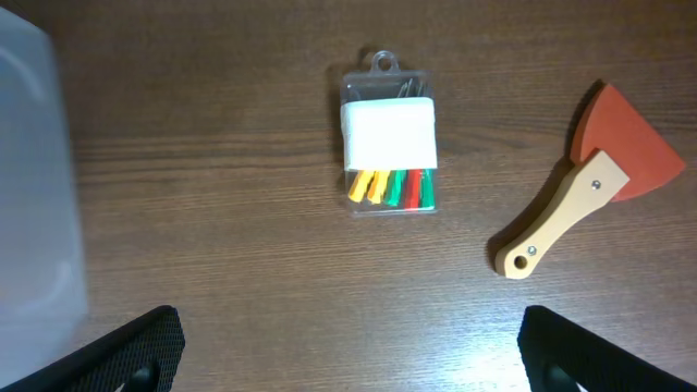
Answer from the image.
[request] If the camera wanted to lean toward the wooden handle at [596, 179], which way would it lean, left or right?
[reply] Right
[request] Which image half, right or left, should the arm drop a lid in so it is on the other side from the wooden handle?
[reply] Left
